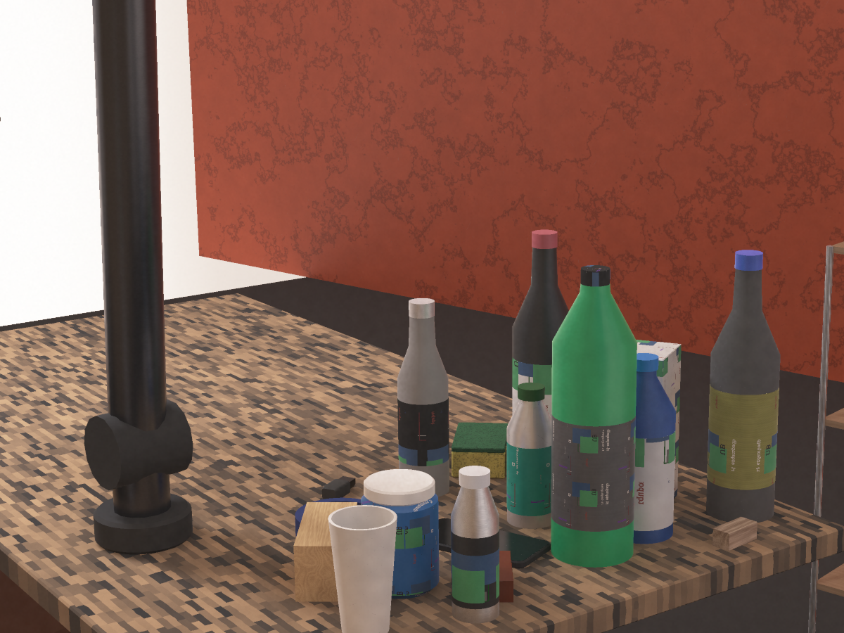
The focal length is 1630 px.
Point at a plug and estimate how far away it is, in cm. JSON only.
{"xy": [338, 487], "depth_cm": 190.3}
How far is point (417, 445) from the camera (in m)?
1.892
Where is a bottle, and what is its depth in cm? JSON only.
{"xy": [423, 400], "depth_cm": 187.8}
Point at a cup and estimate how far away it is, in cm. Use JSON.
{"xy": [363, 565], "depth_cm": 151.7}
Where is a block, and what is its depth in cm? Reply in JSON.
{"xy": [734, 533], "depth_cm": 174.3}
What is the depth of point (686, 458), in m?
4.560
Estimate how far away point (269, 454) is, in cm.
206.8
